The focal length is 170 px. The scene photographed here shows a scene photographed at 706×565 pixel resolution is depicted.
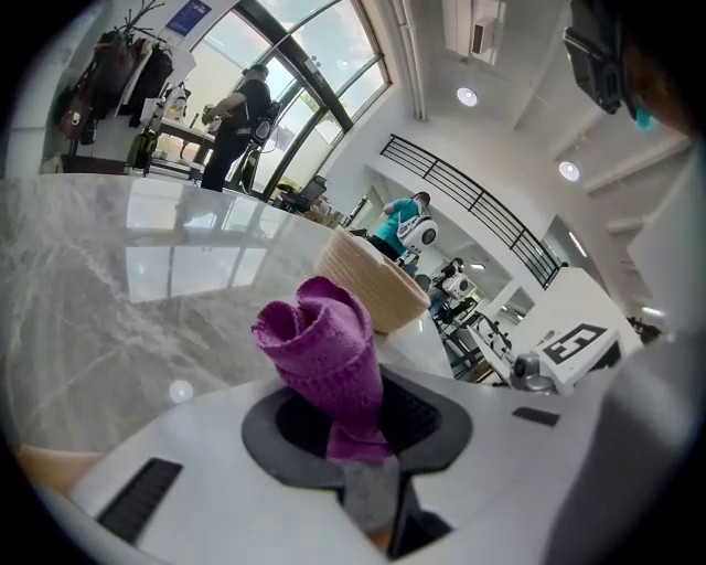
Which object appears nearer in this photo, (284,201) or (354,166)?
(284,201)

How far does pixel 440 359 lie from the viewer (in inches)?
14.02

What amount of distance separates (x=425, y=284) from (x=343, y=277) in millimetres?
3869

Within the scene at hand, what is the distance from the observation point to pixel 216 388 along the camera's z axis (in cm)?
7.6

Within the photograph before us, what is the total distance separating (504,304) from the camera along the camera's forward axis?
11.442 feet

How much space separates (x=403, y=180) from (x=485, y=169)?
94.40 inches

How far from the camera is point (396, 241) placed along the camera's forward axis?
72.56 inches

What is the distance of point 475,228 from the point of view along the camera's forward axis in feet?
11.82

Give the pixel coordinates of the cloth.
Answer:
(320, 353)

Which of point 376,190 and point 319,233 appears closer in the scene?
point 319,233

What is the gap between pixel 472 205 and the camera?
3.59 meters

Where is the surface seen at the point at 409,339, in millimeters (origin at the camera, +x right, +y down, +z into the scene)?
(122, 122, 332)

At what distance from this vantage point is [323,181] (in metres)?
3.08

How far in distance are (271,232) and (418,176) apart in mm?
5039

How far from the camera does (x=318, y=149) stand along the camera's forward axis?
10.712ft

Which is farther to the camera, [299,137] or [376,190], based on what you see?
[376,190]

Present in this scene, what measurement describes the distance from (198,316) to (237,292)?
0.05 metres

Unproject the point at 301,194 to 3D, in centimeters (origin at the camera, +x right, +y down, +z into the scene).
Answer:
(-99.9, -173.9, 301.9)
